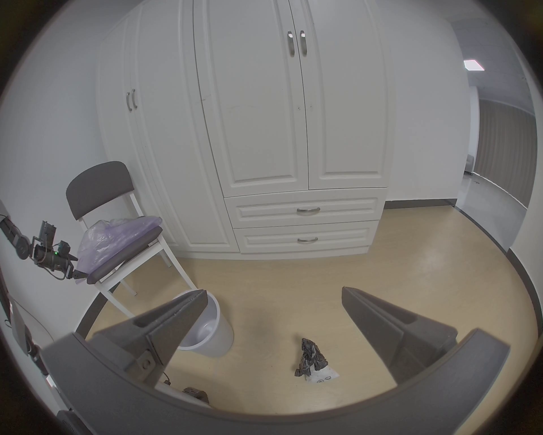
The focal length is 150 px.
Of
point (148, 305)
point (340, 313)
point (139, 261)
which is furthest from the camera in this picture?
point (148, 305)

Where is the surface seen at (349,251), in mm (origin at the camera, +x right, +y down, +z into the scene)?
(473, 204, 816)

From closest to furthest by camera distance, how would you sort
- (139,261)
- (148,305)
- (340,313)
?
(139,261)
(340,313)
(148,305)

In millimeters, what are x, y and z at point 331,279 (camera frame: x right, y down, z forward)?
(327, 330, 722)

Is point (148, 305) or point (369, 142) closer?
point (369, 142)

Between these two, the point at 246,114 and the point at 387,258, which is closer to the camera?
the point at 246,114

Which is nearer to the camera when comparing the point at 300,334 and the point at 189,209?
the point at 300,334

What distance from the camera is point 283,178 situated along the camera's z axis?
2.022 ft

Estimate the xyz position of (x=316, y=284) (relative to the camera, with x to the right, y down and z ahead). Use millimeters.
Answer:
(236, 347, 714)

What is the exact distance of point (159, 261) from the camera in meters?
0.973

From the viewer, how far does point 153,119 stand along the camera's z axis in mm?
486

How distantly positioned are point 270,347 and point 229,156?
2.652ft

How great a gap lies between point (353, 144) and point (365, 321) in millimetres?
637

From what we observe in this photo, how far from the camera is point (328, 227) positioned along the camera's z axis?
728 millimetres

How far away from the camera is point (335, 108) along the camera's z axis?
0.448 meters

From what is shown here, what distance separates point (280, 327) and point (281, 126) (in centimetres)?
82.5

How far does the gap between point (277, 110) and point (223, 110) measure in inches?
8.30

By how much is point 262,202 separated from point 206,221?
346mm

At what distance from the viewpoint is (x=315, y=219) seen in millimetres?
709

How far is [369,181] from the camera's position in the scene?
0.582 meters

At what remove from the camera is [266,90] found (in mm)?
435

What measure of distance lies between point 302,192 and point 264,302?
1.828 ft

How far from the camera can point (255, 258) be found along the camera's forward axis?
0.903m
